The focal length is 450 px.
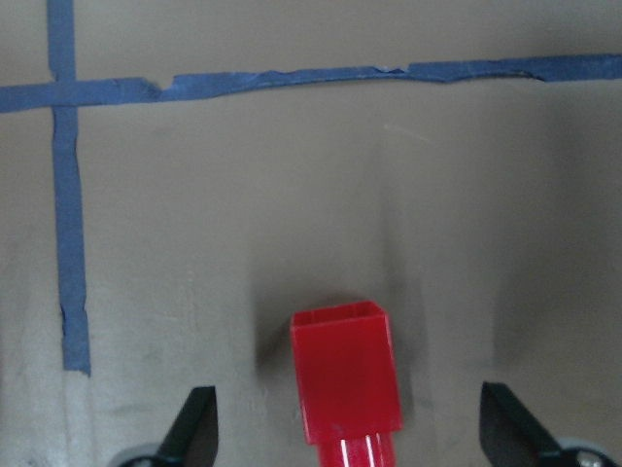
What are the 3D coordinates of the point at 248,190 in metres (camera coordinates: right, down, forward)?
(-0.025, -0.016, 0.172)

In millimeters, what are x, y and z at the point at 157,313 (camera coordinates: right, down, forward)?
(-59, 30, 171)

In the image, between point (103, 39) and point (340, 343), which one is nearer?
point (340, 343)

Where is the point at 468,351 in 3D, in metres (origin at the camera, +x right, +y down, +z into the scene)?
(0.060, 0.045, 0.173)

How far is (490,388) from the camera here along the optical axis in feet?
0.46

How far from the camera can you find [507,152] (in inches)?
6.84

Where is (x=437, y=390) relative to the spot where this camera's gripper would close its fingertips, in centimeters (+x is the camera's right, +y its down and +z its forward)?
(3.6, 0.2, 1.3)

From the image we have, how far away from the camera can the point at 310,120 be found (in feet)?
0.57

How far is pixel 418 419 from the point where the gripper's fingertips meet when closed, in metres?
0.03

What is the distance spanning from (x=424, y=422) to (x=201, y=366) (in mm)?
87

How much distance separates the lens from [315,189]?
172 mm

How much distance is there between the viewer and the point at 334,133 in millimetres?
173

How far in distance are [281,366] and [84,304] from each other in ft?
0.26

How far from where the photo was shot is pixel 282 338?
0.564 feet

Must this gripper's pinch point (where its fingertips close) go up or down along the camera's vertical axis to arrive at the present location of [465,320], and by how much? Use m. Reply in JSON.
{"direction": "up", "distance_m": 0.024}

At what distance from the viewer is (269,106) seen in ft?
0.56

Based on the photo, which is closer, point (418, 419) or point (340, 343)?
point (340, 343)

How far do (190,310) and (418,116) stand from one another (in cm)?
11.4

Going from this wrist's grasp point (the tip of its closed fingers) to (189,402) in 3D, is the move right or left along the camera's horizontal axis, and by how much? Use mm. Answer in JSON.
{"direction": "left", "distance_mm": 49}

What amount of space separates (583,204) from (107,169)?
0.600 feet

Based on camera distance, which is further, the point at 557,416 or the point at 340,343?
the point at 557,416

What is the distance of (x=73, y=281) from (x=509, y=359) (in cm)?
16.9

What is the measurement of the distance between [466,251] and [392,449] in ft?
0.25

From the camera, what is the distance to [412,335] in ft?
0.57

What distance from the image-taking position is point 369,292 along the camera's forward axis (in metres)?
0.17
